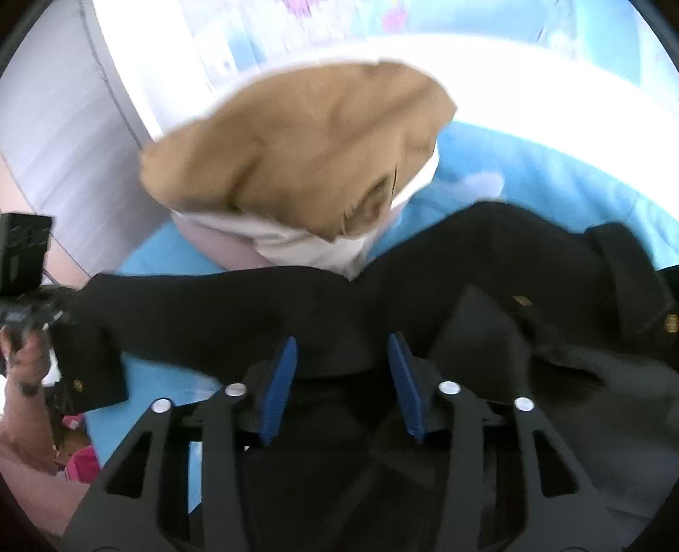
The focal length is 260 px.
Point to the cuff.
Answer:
(91, 378)

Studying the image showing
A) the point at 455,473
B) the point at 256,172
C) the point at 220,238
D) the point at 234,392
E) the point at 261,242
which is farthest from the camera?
the point at 220,238

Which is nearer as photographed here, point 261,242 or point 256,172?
point 256,172

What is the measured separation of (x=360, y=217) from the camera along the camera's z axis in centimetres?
15.4

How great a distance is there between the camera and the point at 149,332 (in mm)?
124

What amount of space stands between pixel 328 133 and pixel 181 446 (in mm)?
155

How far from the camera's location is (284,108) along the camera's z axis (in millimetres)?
136

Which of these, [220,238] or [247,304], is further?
[220,238]

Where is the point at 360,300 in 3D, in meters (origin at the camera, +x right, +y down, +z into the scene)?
(0.010, 0.015, 0.138)

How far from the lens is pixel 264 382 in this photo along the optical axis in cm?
7.6

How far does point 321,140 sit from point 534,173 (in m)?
0.25

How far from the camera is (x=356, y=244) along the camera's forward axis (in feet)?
0.56

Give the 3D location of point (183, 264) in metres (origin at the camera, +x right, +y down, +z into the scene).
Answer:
(-0.178, -0.009, 0.258)

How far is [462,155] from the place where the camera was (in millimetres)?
273

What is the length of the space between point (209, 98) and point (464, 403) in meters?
0.82

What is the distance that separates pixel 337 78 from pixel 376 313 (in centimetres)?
14.4

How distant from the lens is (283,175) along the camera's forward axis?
0.14 meters

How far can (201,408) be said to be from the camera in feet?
0.20
